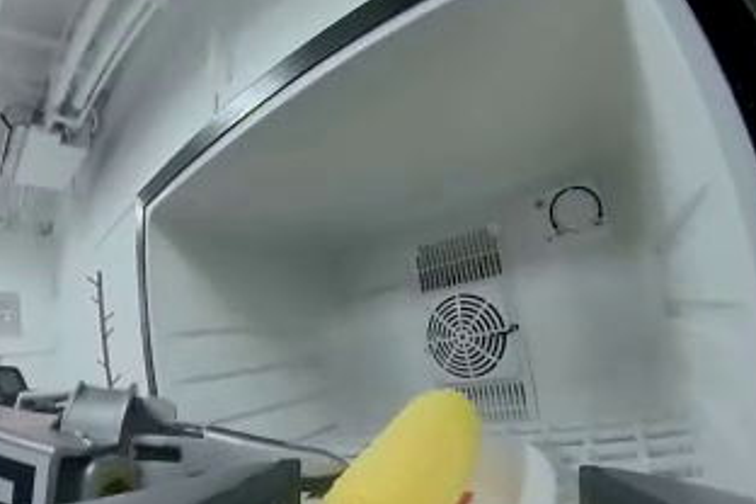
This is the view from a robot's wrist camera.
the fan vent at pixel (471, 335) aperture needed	0.079m
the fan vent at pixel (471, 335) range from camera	0.339m
